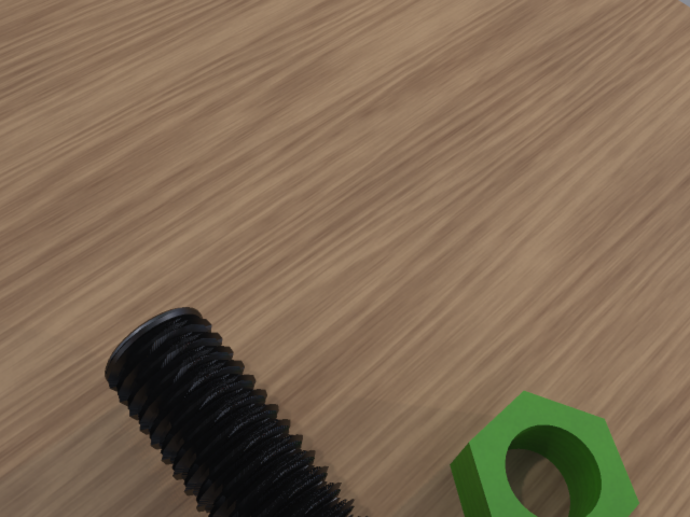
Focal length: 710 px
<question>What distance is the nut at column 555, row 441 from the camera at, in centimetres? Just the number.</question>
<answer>13.0</answer>
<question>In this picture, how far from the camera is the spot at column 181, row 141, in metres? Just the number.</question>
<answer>0.167</answer>
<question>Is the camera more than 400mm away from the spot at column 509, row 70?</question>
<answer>no</answer>
